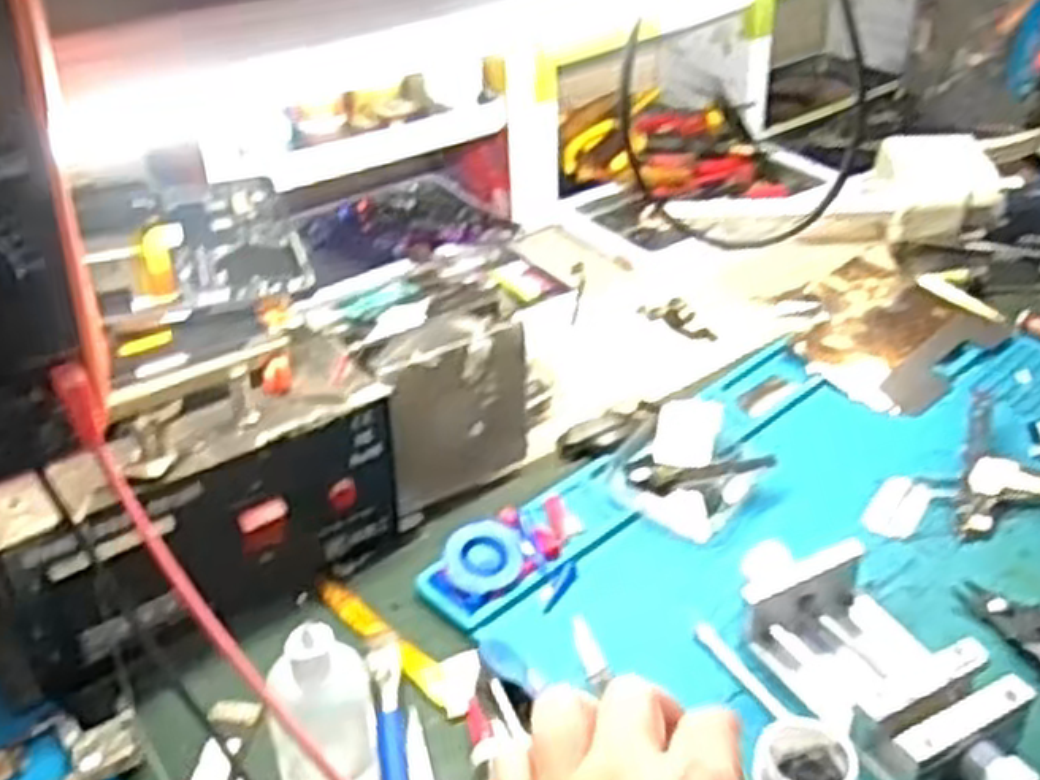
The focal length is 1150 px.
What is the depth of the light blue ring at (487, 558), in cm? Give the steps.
Edges: (440, 558), (525, 558)
Physical size ≈ 3.8 cm
Apparent size = 525 − 440 = 85 px
Distance from the camera = focal length × physical size / apparent size = 1150 × 3.8 / 85 = 51.4 cm
